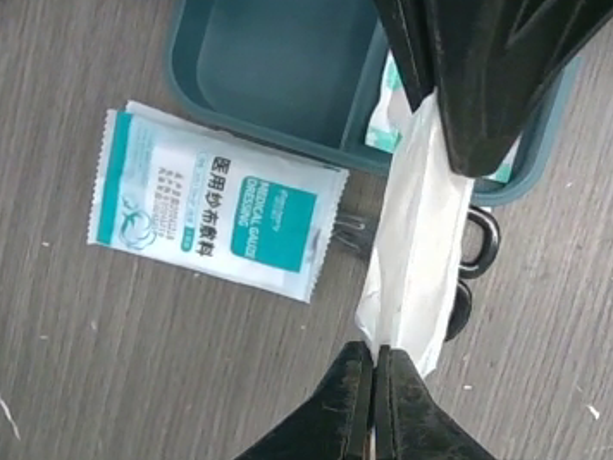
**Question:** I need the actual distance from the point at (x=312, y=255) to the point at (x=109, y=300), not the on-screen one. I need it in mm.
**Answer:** About 98 millimeters.

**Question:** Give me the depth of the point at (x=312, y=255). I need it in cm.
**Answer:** About 28.8 centimeters.

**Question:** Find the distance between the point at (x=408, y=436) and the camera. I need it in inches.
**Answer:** About 3.5 inches.

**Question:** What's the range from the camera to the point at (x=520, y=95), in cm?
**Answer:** About 13.1 centimeters.

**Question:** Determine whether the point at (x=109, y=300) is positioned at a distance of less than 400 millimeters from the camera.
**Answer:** Yes.

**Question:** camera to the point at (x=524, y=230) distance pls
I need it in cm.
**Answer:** About 28.5 centimeters.

